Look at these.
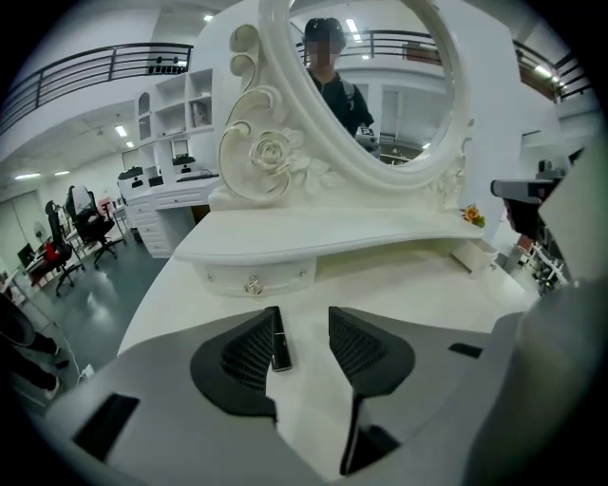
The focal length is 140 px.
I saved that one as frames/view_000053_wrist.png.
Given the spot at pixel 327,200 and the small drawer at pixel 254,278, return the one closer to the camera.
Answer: the small drawer at pixel 254,278
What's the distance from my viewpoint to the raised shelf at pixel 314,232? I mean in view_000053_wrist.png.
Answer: 0.187 meters
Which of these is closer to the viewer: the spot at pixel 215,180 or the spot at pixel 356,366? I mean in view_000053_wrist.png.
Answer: the spot at pixel 356,366
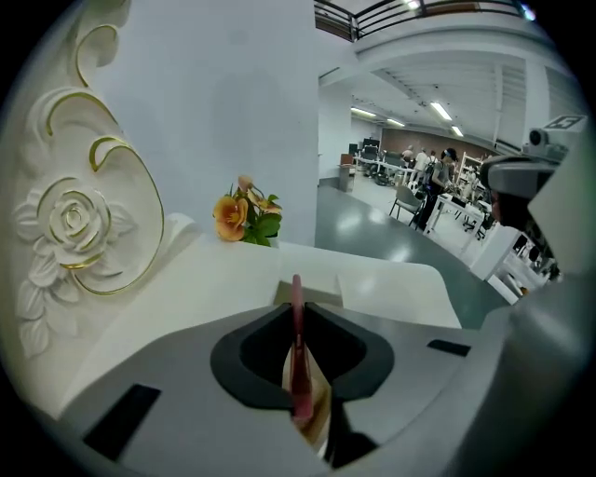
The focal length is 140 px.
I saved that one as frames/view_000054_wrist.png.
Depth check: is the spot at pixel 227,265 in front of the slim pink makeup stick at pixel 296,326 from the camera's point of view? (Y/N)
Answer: N
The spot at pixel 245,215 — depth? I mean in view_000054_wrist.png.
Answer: 0.166 meters
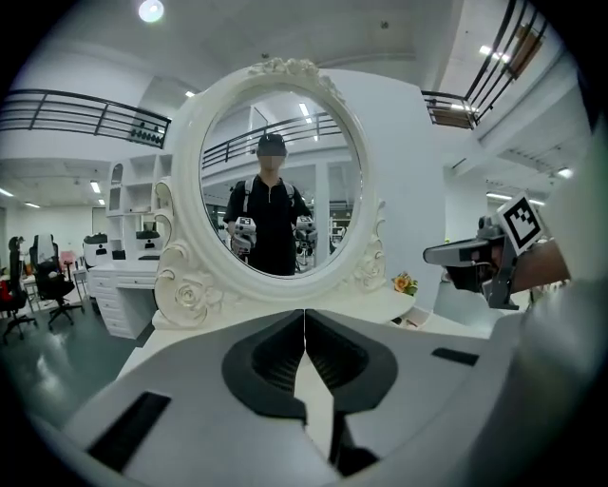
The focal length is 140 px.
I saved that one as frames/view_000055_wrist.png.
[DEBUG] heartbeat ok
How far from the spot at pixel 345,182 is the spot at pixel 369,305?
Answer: 3.019 meters
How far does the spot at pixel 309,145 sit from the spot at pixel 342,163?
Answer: 0.814 meters
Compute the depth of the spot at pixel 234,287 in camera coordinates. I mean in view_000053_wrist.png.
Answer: 0.183 meters
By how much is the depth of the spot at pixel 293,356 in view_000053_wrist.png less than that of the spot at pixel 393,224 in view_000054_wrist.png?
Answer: 1.929 meters
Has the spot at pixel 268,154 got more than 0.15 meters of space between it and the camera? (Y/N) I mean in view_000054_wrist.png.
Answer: Y
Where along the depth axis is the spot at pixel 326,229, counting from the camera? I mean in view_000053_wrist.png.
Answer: 0.200 meters
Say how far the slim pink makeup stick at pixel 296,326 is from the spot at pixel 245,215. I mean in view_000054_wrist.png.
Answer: 0.133 meters
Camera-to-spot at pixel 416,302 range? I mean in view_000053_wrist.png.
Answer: 0.194 meters
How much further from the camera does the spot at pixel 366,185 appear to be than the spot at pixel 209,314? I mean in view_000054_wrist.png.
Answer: 3.532 meters
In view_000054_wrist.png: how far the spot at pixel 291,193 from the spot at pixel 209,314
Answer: 0.431 meters
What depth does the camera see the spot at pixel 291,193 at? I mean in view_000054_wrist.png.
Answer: 0.470 meters
